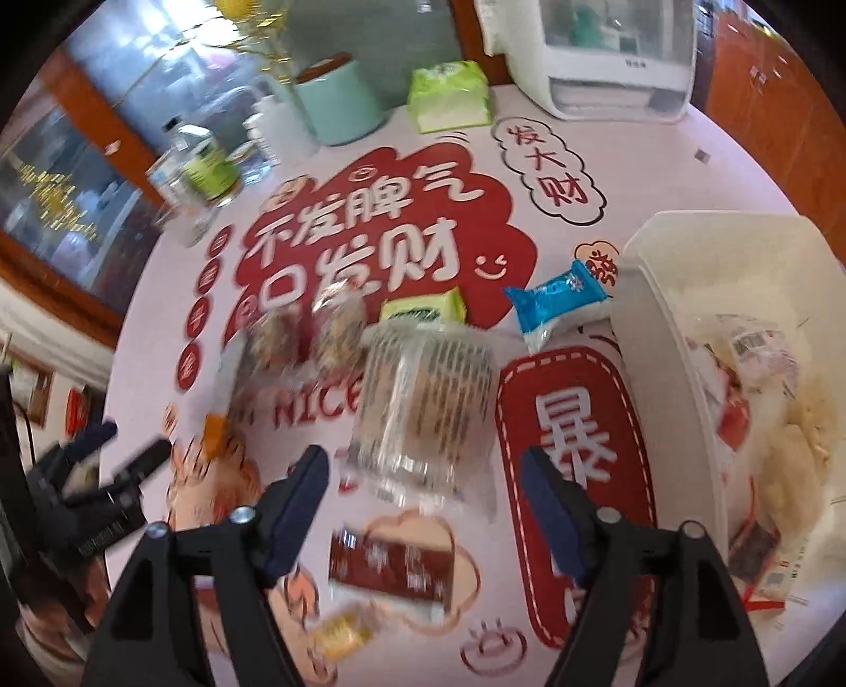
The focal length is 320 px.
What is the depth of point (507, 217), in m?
0.262
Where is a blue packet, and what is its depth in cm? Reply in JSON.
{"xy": [568, 302], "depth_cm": 19.7}
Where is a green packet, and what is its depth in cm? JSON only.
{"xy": [448, 306], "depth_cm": 22.3}
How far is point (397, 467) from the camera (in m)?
0.167
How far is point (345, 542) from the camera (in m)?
0.188
